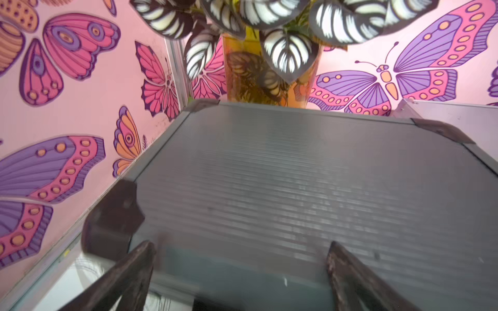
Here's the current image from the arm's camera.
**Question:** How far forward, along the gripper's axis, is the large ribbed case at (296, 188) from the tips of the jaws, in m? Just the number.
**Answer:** 0.051

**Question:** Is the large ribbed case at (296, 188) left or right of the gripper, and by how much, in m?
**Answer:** 0.045 to the right

